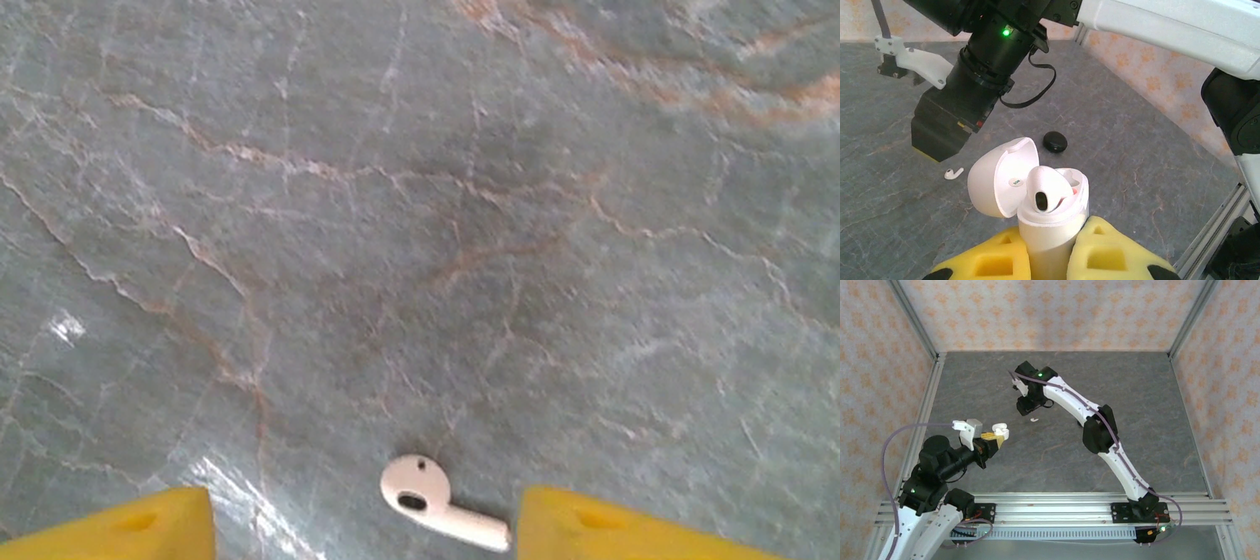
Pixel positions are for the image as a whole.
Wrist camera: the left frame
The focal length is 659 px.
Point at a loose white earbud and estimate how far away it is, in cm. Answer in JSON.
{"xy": [445, 508], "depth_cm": 14.8}
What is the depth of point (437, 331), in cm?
15.0
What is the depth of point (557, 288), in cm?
14.5
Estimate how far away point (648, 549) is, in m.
0.071
